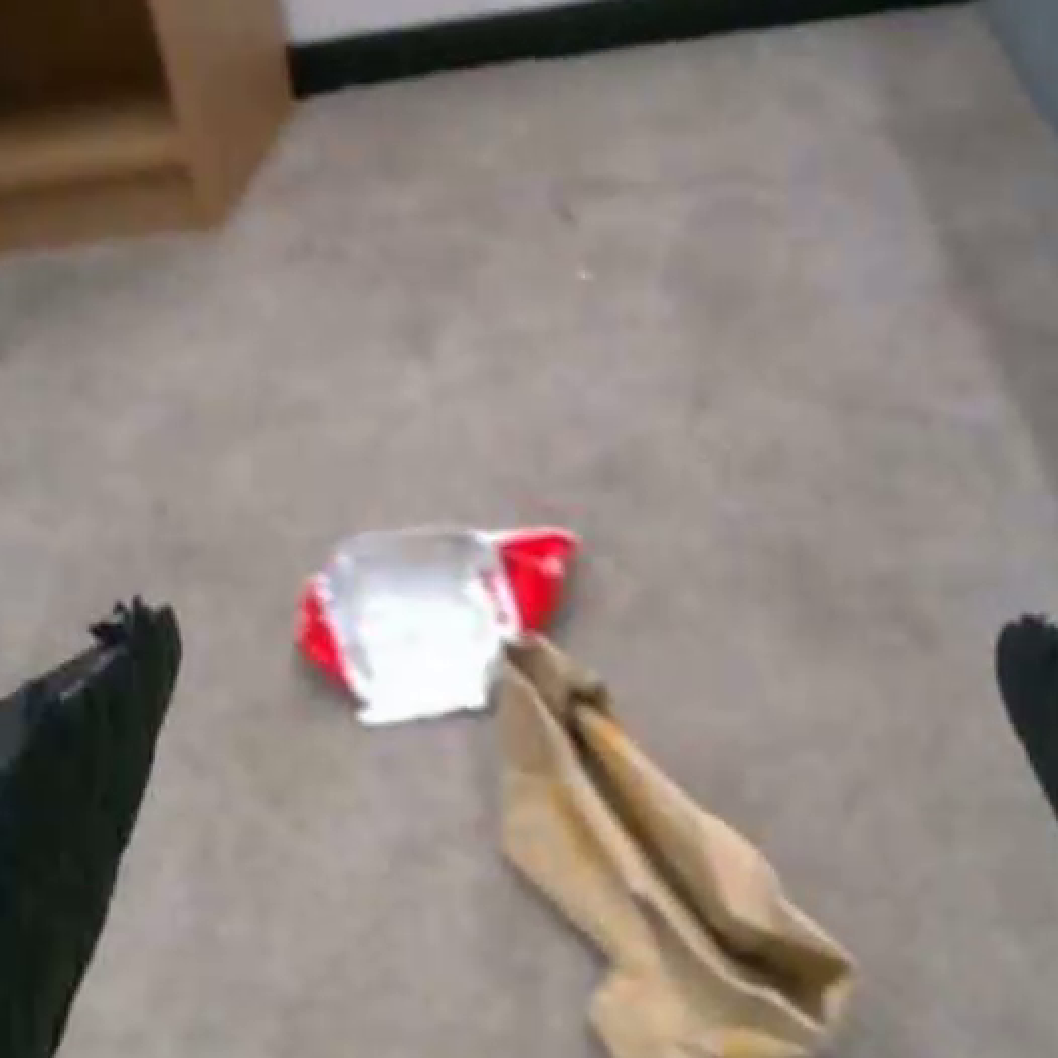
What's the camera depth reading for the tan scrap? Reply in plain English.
The photo places the tan scrap at a depth of 38.7cm.
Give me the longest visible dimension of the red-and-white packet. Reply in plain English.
The longest side of the red-and-white packet is approximately 14.0cm.
